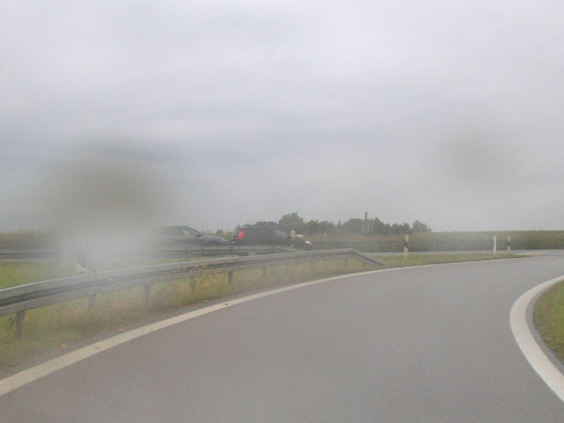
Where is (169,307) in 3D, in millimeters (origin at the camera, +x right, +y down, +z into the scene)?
(-1968, 1598, 12256)

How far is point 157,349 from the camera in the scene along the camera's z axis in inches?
327

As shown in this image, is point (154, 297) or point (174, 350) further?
point (154, 297)

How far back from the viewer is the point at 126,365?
7286mm

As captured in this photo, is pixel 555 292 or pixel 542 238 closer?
pixel 555 292

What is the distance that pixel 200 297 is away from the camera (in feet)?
44.3

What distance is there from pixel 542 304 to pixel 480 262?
15.2m

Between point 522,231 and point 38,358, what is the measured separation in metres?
50.1

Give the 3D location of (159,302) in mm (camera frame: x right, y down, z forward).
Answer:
(-2089, 1476, 11944)

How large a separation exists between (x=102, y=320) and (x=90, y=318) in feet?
0.58

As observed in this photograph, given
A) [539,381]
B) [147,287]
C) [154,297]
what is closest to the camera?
[539,381]

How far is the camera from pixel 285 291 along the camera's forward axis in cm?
1576

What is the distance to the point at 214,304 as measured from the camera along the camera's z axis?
1280 cm

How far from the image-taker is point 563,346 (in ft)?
31.4

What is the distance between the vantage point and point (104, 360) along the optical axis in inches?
293

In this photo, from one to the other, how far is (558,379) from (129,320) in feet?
19.9

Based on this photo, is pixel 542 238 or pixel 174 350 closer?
pixel 174 350

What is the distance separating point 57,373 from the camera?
22.3 feet

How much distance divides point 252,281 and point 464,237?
121 feet

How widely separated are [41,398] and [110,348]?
7.41 ft

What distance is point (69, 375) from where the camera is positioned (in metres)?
6.73

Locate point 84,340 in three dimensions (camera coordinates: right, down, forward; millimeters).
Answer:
(-2449, 1530, 8690)

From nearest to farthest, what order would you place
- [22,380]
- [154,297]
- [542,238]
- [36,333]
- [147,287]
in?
[22,380] < [36,333] < [154,297] < [147,287] < [542,238]
